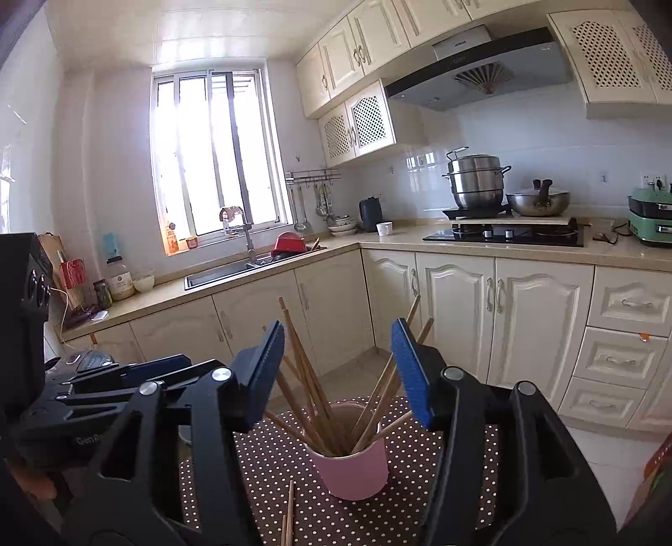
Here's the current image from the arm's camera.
more distant: point (522, 93) or point (282, 216): Point (282, 216).
depth of point (534, 311): 734 millimetres.
point (284, 276) range from camera: 1251 millimetres.
distance point (534, 311) to point (197, 179): 2020 millimetres.
point (421, 376) depth from viewpoint: 78 millimetres.
depth at point (270, 342): 101 millimetres.
camera range to point (197, 179): 1551 millimetres.
